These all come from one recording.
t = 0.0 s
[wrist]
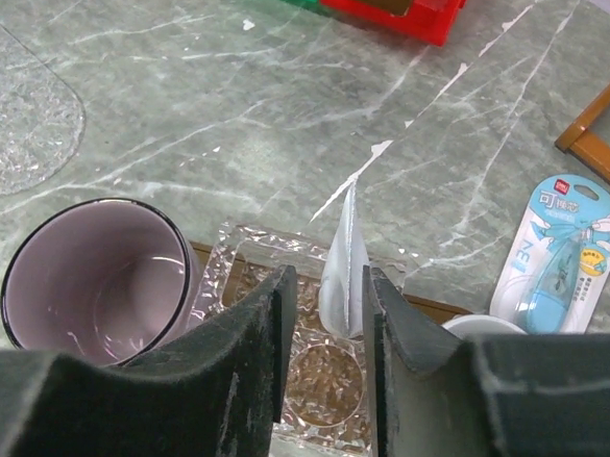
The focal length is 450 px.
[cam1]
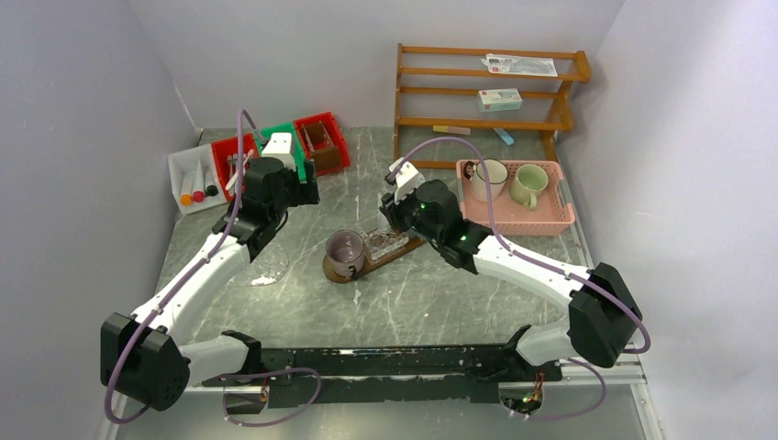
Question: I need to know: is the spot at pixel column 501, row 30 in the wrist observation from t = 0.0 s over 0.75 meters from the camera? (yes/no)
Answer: No

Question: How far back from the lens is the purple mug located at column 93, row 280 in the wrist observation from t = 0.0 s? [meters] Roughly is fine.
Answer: 0.29 meters

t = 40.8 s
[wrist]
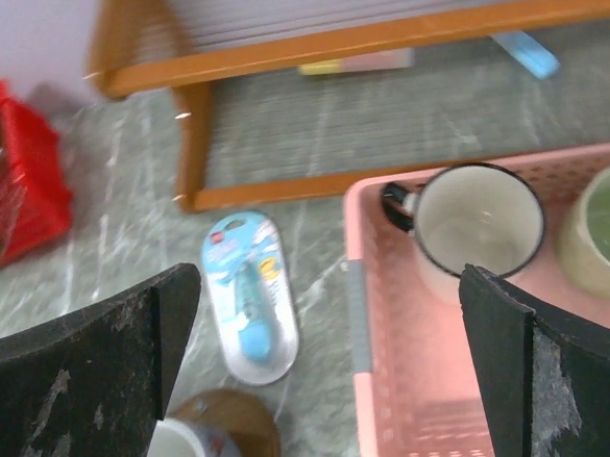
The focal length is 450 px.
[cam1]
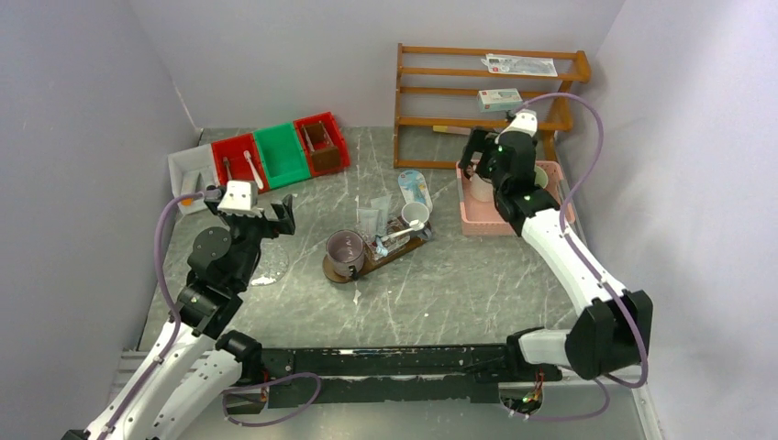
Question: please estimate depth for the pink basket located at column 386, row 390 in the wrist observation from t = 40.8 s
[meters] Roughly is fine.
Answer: 0.33 meters

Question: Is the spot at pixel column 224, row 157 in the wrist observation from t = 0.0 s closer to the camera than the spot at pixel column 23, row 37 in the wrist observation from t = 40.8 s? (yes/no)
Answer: Yes

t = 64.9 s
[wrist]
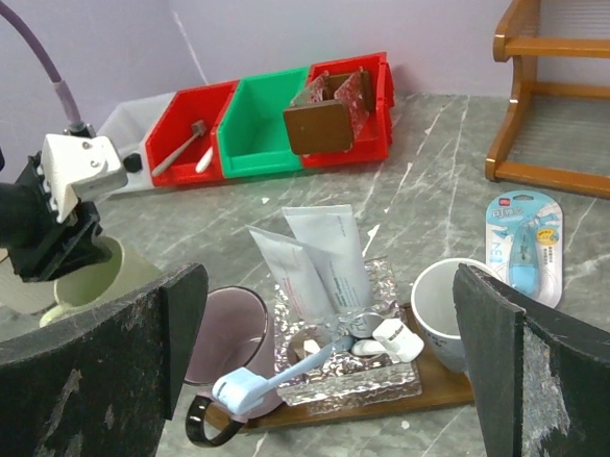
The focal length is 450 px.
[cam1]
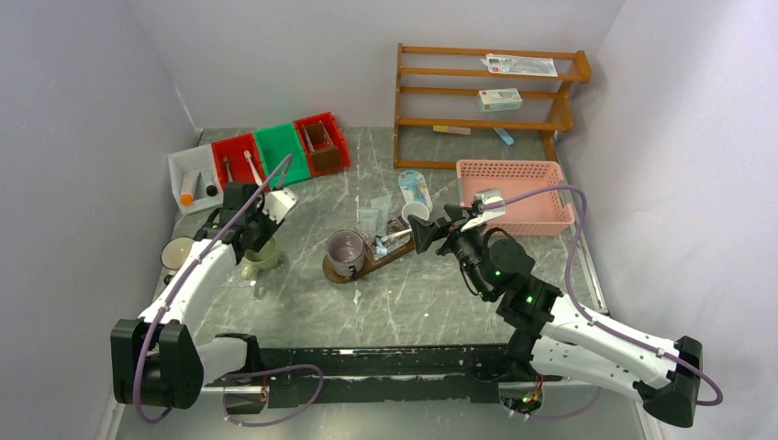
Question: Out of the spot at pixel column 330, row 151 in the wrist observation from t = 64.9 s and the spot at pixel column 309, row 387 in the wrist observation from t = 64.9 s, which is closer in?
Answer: The spot at pixel column 309, row 387 in the wrist observation from t = 64.9 s

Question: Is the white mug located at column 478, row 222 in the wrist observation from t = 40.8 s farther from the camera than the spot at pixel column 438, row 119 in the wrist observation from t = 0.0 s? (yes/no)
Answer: No

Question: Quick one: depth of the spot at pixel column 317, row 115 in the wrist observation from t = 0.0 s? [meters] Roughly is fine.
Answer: 0.39 meters

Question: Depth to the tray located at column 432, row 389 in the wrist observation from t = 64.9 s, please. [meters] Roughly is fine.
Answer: 0.38 meters

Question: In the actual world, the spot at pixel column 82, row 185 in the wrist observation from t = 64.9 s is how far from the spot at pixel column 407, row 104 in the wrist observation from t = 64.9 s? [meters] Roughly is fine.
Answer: 0.49 meters

